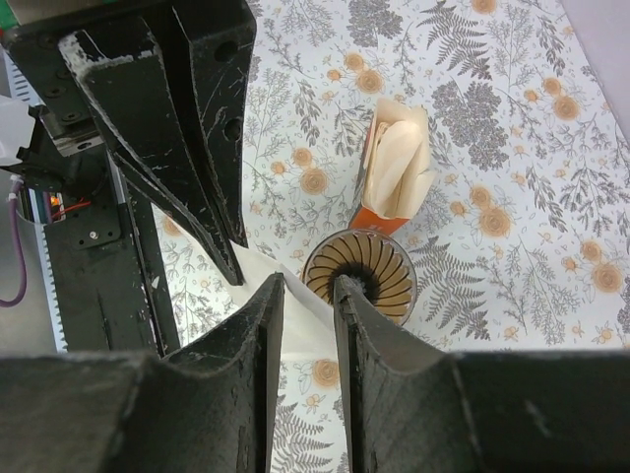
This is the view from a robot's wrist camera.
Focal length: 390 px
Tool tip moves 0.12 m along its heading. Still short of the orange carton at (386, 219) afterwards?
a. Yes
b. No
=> a
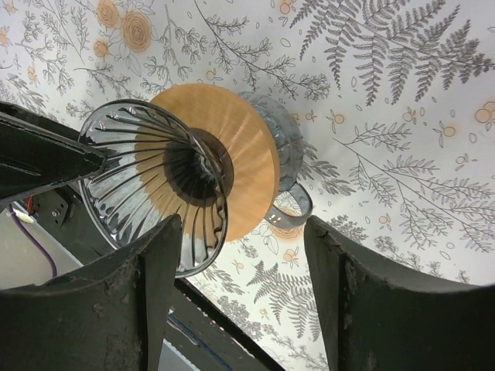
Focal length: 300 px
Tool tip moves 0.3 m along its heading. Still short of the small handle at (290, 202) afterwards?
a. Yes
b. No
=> b
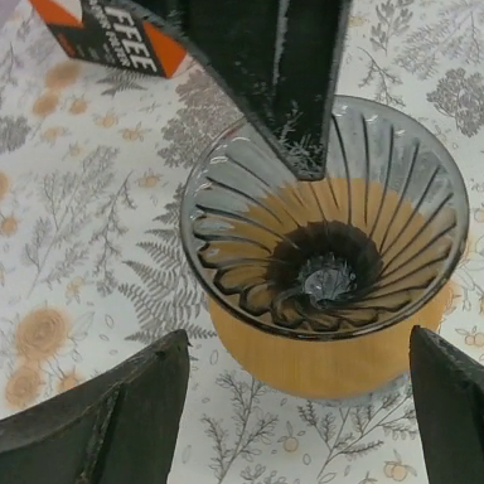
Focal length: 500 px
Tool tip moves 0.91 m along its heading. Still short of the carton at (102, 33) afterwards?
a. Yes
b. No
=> b
